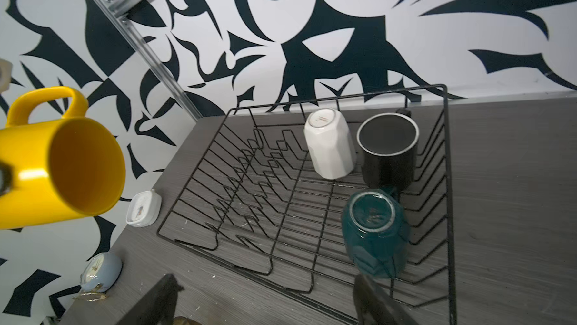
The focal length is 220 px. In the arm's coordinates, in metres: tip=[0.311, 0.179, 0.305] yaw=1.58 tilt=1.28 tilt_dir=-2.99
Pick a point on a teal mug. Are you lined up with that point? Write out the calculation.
Teal mug: at (374, 233)
Going straight down, the gripper lands: below the image
Offset right in the image ≈ 0.056 m
Offset up in the image ≈ 0.080 m
Image right, in the arm's axes = (cos(yaw), sin(yaw)) = (cos(1.58), sin(1.58)) = (-0.009, 1.000)
Image up, in the arm's axes = (-sin(yaw), cos(yaw)) = (-1.000, -0.009)
Move = offset right × image right + offset up × image up = 0.056 × (-0.009, 1.000) + 0.080 × (-1.000, -0.009) = (-0.081, 0.055) m
Target = tip + move = (0.311, 0.179) + (-0.081, 0.055) = (0.230, 0.234) m
Distance to move = √((-0.081)² + 0.055²) = 0.098 m
Lined up (within 0.02 m)? 0.098 ≥ 0.02, so no
